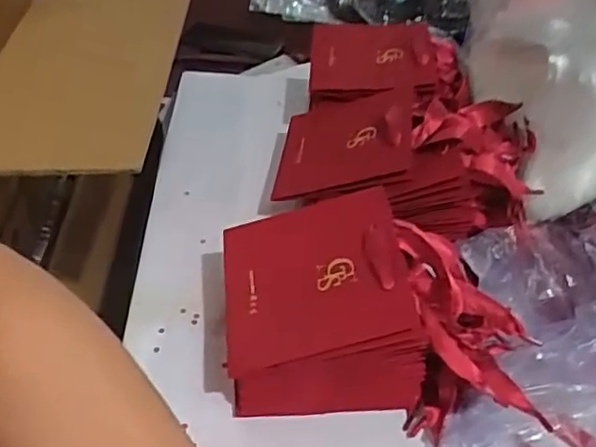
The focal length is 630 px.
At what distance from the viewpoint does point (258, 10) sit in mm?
1193

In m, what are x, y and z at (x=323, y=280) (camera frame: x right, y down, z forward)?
(0.019, 0.044, 0.481)

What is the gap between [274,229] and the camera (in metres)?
0.53

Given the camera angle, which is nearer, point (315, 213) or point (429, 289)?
point (429, 289)

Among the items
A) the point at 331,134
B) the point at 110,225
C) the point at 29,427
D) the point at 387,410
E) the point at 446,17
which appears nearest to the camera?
the point at 29,427

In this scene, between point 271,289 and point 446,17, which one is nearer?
point 271,289

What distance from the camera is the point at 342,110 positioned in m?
0.68

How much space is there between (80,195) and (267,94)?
1.066ft

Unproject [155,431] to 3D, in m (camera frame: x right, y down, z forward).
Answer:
(-0.060, 0.087, 0.266)

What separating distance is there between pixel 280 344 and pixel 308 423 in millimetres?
81

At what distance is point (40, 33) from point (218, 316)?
1.786 feet

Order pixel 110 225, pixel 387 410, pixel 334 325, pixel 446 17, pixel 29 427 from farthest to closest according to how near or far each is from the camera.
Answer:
pixel 446 17
pixel 110 225
pixel 387 410
pixel 334 325
pixel 29 427

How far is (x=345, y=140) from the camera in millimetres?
654

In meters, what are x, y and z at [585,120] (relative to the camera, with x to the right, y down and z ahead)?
(0.261, -0.094, 0.575)

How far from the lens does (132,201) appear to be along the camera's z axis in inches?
36.28

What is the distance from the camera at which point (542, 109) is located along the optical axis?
0.60 metres

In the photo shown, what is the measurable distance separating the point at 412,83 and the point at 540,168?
0.16 m

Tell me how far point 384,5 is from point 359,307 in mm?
818

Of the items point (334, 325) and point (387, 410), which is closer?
point (334, 325)

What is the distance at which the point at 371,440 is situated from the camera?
0.48 meters

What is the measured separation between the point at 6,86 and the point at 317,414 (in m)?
0.74

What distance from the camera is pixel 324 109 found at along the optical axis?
69.7 cm

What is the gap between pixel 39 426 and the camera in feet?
0.80
